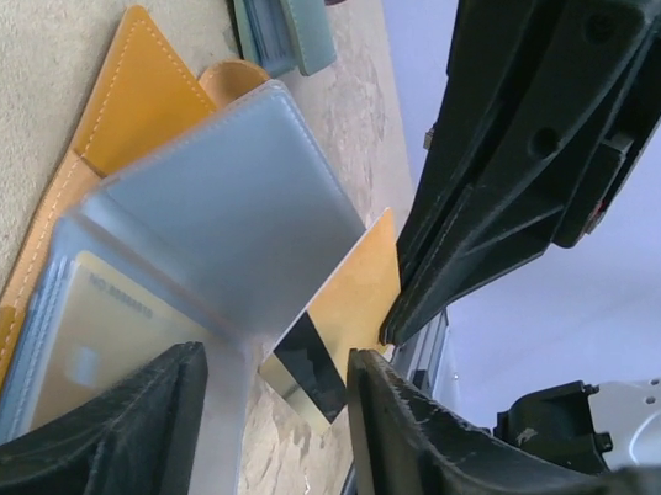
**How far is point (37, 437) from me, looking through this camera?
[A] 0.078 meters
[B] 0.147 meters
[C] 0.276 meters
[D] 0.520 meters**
A

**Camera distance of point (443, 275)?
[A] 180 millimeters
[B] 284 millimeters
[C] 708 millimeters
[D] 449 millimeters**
A

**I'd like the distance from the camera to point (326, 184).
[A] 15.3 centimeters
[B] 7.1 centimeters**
A

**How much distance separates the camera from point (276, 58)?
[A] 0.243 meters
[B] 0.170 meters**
A

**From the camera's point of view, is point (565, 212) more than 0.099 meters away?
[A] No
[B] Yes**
B

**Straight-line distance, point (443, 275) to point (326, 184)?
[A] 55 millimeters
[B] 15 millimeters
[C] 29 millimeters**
A

